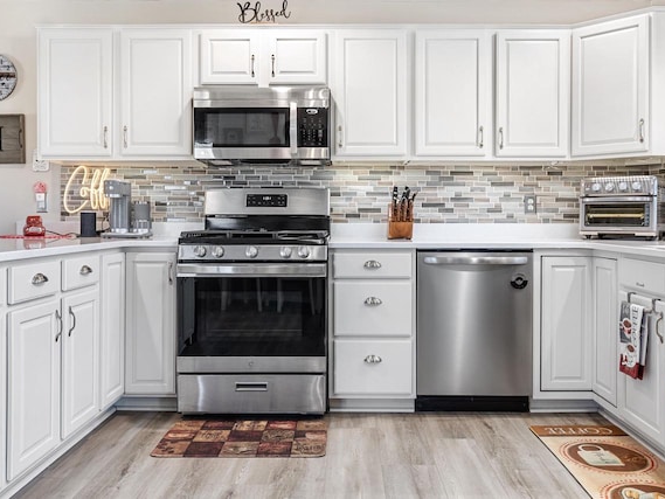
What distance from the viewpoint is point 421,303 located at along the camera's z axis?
2.91 metres

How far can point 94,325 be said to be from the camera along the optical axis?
255 cm

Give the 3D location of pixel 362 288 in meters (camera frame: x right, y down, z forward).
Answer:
(0.16, 0.20, 2.92)

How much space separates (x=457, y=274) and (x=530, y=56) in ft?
4.44

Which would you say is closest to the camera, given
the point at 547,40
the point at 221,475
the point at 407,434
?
the point at 221,475

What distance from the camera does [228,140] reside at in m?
3.13

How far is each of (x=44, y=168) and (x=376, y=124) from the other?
6.98 ft

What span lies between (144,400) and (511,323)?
6.57 ft

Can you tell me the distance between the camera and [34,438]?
6.69 ft

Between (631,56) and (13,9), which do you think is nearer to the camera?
(631,56)

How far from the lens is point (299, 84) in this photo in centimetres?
320

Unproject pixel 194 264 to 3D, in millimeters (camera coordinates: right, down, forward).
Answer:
(-700, 77, 2841)

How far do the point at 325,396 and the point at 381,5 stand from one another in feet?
8.01

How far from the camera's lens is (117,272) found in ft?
9.26

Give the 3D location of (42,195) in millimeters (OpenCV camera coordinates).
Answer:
(-1808, -335, 3508)

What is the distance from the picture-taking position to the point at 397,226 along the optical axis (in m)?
3.18

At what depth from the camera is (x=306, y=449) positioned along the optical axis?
2462mm

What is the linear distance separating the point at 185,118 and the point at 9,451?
197 cm

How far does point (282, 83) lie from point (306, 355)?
61.1 inches

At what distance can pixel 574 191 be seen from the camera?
349 centimetres

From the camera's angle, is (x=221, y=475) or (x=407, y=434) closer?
(x=221, y=475)

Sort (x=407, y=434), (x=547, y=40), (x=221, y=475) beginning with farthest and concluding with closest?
(x=547, y=40)
(x=407, y=434)
(x=221, y=475)

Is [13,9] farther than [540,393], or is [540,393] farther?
[13,9]
